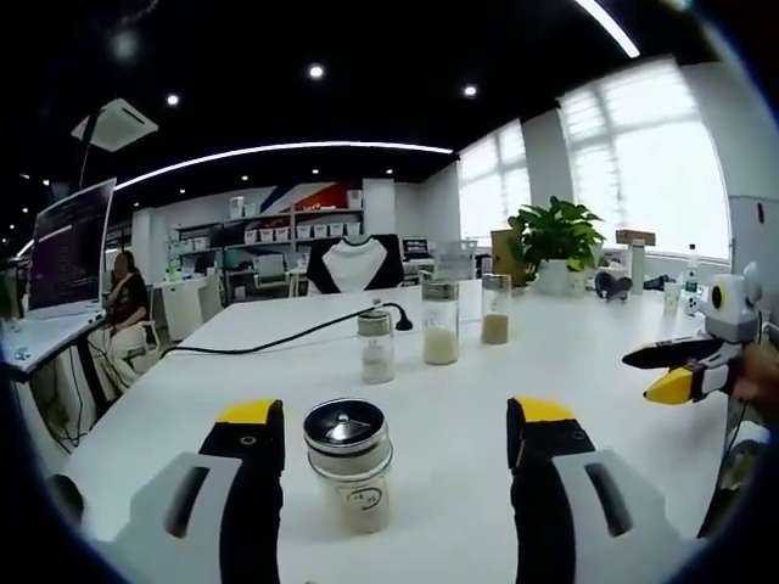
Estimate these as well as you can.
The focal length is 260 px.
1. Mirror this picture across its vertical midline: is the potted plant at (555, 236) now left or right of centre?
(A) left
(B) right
(A) left
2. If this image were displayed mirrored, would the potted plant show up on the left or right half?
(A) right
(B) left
(B) left
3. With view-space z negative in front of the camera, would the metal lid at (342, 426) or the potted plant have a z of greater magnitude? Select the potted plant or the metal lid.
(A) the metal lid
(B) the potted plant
(B) the potted plant
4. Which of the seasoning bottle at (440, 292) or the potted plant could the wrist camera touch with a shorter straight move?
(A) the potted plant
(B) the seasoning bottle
(B) the seasoning bottle
